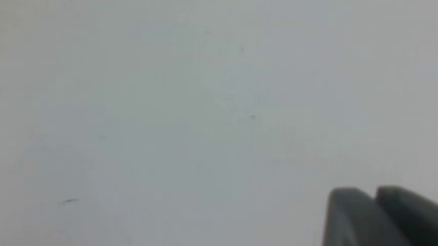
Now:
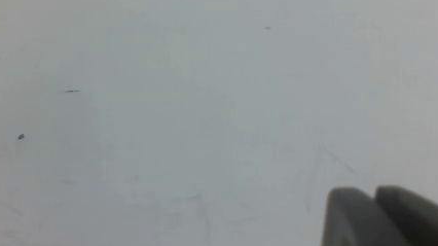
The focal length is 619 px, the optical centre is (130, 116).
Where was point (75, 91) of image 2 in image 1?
[72, 199]
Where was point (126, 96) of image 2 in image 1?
[122, 198]
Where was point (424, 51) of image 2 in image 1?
[402, 123]
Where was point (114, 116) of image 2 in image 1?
[111, 221]
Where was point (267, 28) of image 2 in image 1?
[250, 115]
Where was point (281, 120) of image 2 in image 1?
[272, 207]
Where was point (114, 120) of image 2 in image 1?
[112, 225]
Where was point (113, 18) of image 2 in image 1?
[103, 122]
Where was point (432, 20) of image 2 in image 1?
[406, 90]
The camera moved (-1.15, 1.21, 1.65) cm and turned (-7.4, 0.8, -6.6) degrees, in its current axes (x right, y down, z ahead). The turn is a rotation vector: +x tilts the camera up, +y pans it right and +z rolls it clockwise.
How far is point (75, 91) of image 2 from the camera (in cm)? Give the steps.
In image 1: (72, 199)
Lens distortion: small
Corrected for the turn = (72, 199) rotated by (7.4, -0.8, 6.6) degrees = (59, 111)
Shift in y = 111 - 91 = 20 px
Pixels from centre = 111 - 116 = -5 px
Depth = (focal length * move down - pixels from centre * move ahead) / shift = (619 * 1.21 - (-5) * 1.65) / 20 = (748.99 - (-8.25)) / 20 = 757.24 / 20 = 37.9 cm
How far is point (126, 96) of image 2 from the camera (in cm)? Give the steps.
In image 1: (122, 198)
Lens distortion: small
Corrected for the turn = (122, 198) rotated by (7.4, -0.8, 6.6) degrees = (109, 116)
Shift in y = 116 - 96 = 20 px
Pixels from centre = 116 - 116 = 0 px
Depth = (focal length * move down - pixels from centre * move ahead) / shift = (619 * 1.21 - 0 * 1.65) / 20 = (748.99 - 0) / 20 = 748.99 / 20 = 37.4 cm
